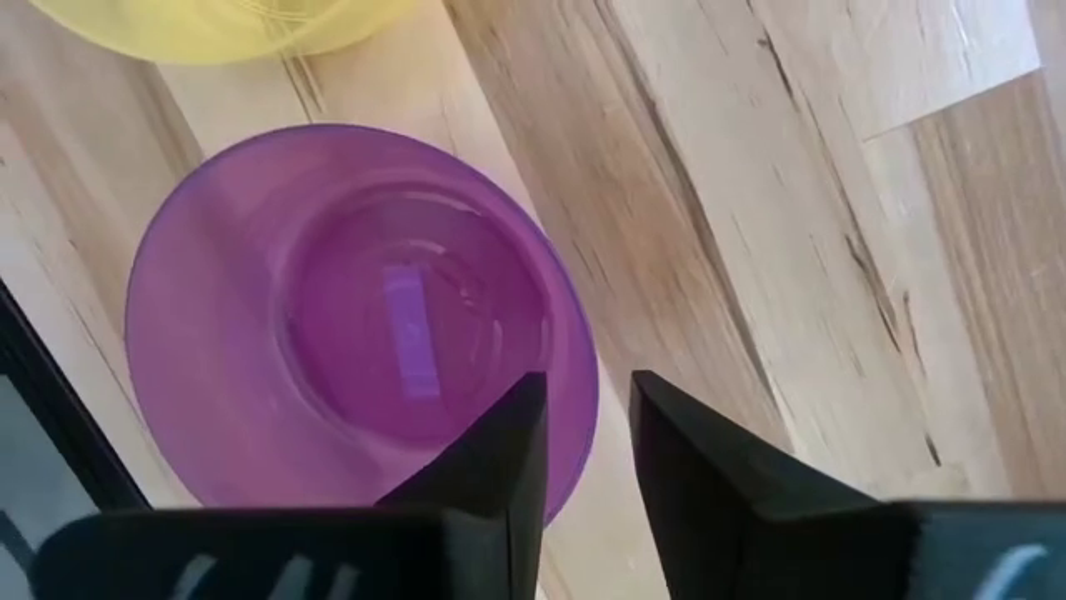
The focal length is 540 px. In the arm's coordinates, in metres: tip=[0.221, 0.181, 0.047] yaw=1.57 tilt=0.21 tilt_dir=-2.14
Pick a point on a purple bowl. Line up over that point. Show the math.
Purple bowl: pixel (368, 317)
Where the gripper would land: (612, 318)
Gap right in the picture ≈ -0.077 m
Gap up in the picture ≈ -0.002 m
Picture right, in the arm's axes = (cos(yaw), sin(yaw)) = (cos(1.57), sin(1.57)) = (0.001, 1.000)
Picture up, in the arm's axes = (-sin(yaw), cos(yaw)) = (-1.000, 0.001)
Move = gap right × picture right + gap up × picture up = -0.077 × (0.001, 1.000) + (-0.002) × (-1.000, 0.001) = (0.002, -0.077) m
Goal = tip + move = (0.221, 0.181) + (0.002, -0.077) = (0.223, 0.104) m
Length of the move = √(0.002² + (-0.077)²) = 0.077 m
Lined up to begin with (within 0.02 m)? 0.077 ≥ 0.02, so no
